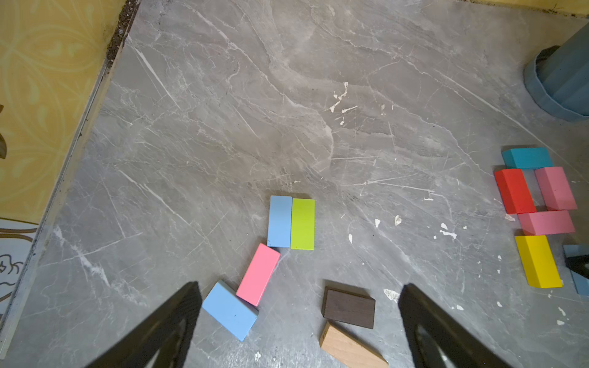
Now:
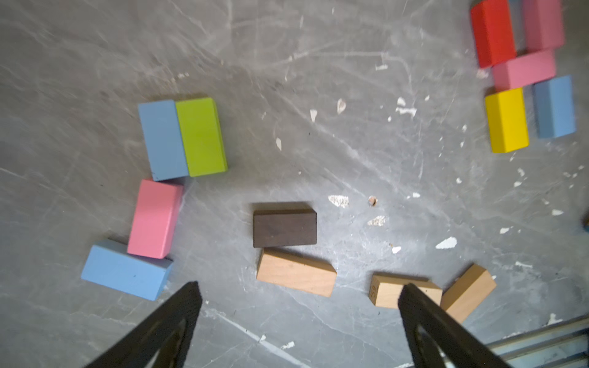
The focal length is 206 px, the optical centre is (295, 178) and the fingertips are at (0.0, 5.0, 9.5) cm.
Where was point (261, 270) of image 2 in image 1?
[325, 341]
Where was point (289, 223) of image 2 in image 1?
[353, 303]
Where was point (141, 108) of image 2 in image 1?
[272, 198]
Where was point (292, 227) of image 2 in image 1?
[355, 307]
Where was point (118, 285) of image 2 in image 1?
[222, 319]
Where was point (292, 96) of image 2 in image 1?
[363, 207]
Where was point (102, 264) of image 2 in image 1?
[218, 298]
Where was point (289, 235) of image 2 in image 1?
[352, 314]
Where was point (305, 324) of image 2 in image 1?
out of view
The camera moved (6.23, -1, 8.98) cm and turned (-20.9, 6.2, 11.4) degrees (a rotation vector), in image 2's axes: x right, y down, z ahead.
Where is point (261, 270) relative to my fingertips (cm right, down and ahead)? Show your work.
Match in image 1: (325, 341)
Lens distortion: small
With the camera's turn undone = (325, 341) rotated by (20.9, -6.2, -11.4) degrees = (318, 237)
Disparity in x = 318 - 261 = 57 px
Pixels from centre = 318 - 295 = 23 px
Depth = (focal length · move right - pixels from centre · move ahead) / disparity = (206 · 6.23 - 23 · 8.98) / 57 = (1283.38 - 206.54) / 57 = 1076.84 / 57 = 18.9 cm
Right of the camera ≈ -3.2 cm
Down from the camera ≈ 7.9 cm
From the fingertips = (right, down, depth) - fingertips = (-3.2, 7.9, 18.9) - (0.0, 5.0, 9.5) = (-3.2, 2.9, 9.4) cm
Would the fingertips close on that exact spot? no
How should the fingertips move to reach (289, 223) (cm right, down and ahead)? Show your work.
Match in image 1: (353, 303)
Lens distortion: small
With the camera's turn undone = (353, 303) rotated by (20.9, -6.2, -11.4) degrees = (337, 205)
Disparity in x = 337 - 289 = 48 px
Pixels from centre = 337 - 295 = 42 px
Depth = (focal length · move right - pixels from centre · move ahead) / disparity = (206 · 6.23 - 42 · 8.98) / 48 = (1283.38 - 377.16) / 48 = 906.22 / 48 = 18.9 cm
Right of the camera ≈ -0.6 cm
Down from the camera ≈ 3.9 cm
From the fingertips = (right, down, depth) - fingertips = (-0.6, 3.9, 18.9) - (0.0, 5.0, 9.5) = (-0.6, -1.1, 9.4) cm
Would the fingertips close on that exact spot? no
